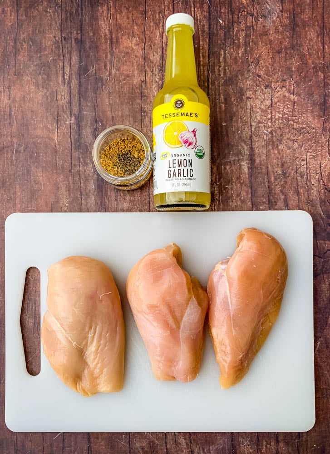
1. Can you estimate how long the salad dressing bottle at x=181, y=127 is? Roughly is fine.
20 cm
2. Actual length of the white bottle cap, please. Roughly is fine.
3 cm
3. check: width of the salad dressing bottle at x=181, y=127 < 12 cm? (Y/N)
Y
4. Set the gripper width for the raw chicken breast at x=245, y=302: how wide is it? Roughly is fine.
8 cm
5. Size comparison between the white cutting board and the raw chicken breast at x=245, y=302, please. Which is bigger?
the white cutting board
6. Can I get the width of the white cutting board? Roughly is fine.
25 cm
